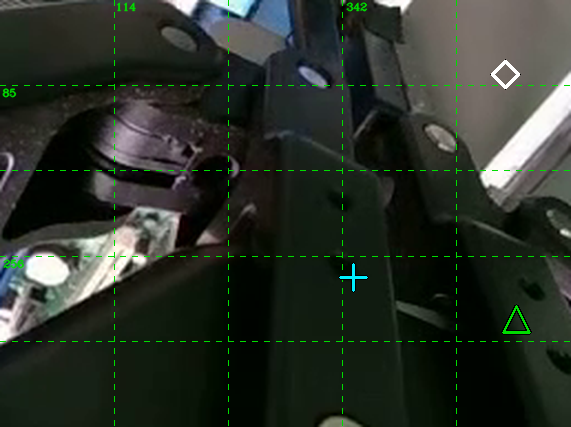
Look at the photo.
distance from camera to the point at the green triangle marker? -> 90 mm
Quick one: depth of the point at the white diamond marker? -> 254 mm
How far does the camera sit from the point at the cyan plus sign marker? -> 84 mm
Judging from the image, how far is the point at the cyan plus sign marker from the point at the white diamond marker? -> 186 mm
